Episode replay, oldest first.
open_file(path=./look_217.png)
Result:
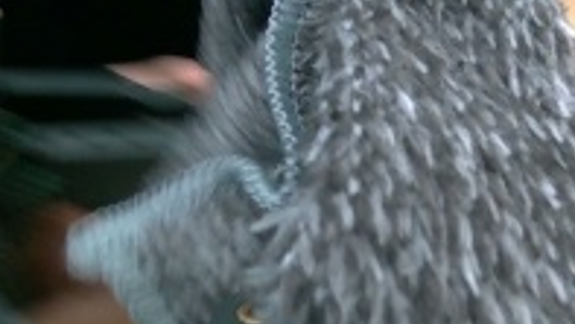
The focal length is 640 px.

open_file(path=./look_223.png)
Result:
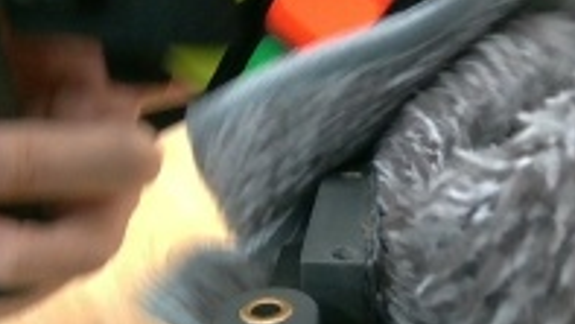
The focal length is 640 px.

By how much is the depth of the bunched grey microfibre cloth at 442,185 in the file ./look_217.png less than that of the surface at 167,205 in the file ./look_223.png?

33.7 centimeters

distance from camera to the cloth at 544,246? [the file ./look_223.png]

About 5.9 centimeters

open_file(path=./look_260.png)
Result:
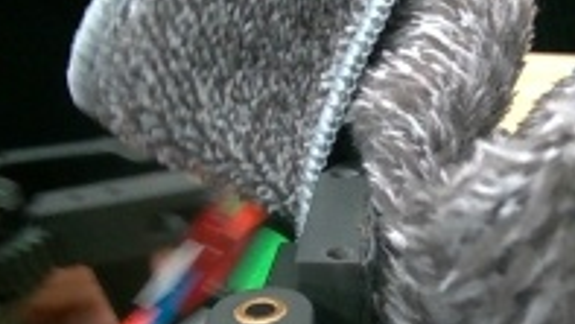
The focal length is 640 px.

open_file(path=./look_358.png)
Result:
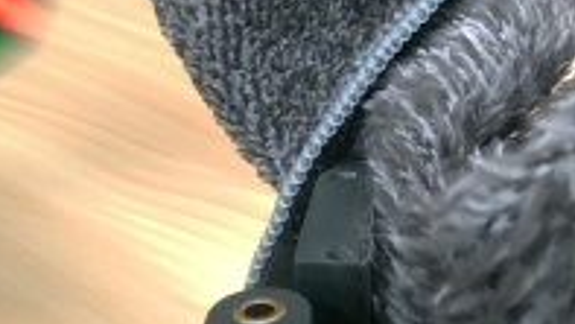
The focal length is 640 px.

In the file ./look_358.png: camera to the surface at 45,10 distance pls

About 47.2 centimeters

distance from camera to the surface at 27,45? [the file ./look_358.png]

About 43.4 centimeters

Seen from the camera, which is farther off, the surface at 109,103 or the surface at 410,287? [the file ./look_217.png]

The surface at 109,103

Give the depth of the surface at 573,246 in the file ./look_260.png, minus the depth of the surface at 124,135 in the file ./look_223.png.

-13.0 centimeters

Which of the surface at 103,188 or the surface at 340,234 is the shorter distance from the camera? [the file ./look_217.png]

The surface at 340,234

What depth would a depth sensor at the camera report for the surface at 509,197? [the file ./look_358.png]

About 6.0 centimeters

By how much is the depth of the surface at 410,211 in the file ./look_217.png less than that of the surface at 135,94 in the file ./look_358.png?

28.7 centimeters

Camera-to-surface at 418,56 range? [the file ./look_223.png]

About 7.9 centimeters

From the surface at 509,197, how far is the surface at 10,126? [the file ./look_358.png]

About 34.2 centimeters

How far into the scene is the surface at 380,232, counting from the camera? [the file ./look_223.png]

About 7.7 centimeters

